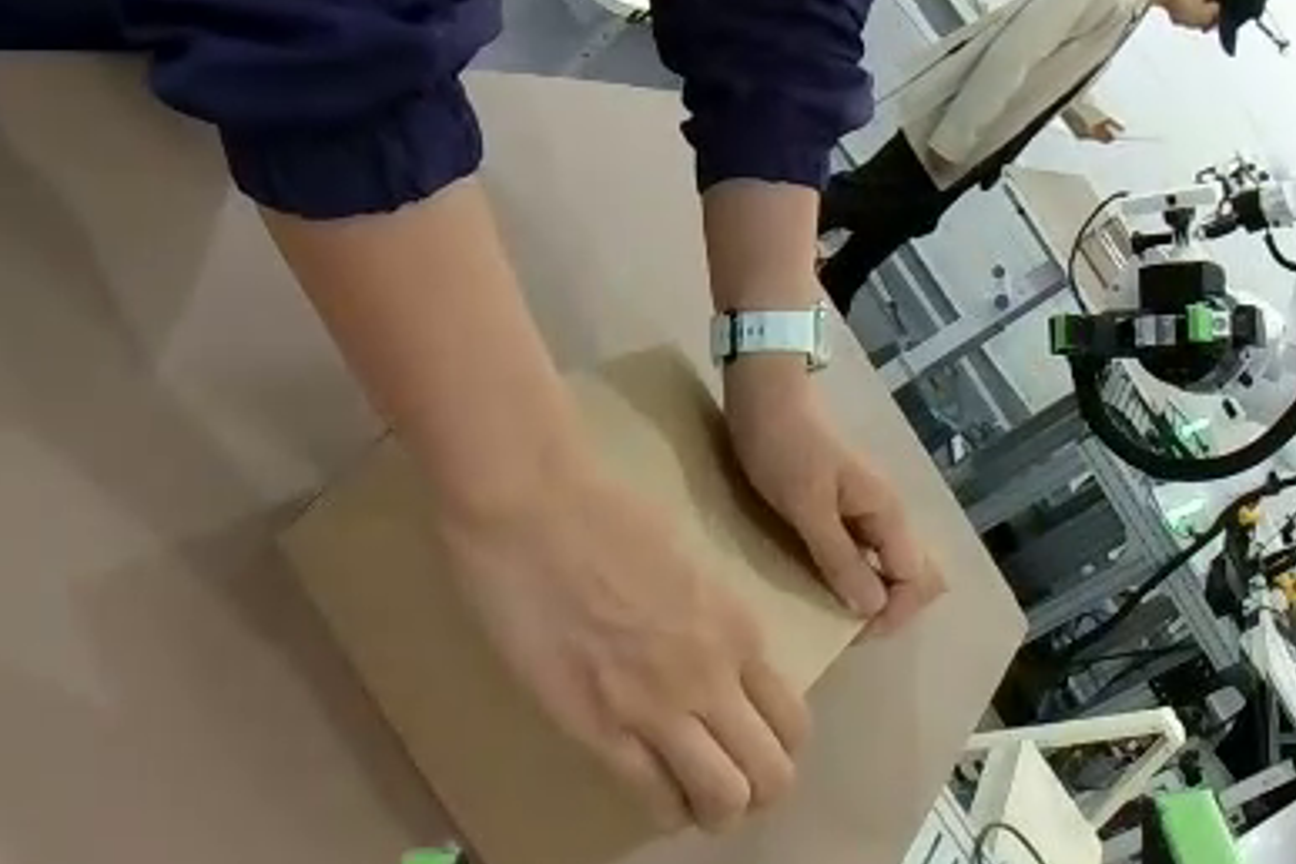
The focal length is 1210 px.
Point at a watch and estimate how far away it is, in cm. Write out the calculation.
Position in the image: (765, 336)
Opposite edges: (711, 336), (825, 336)
Apparent size = 825 - 711 = 114 px
Actual size ≈ 6.1 cm
Distance from the camera = focal length * actual size / apparent size = 1210 * 6.1 / 114 = 64.7 cm
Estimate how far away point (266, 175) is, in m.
0.358
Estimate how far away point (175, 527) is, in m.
0.424
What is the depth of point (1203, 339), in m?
0.815
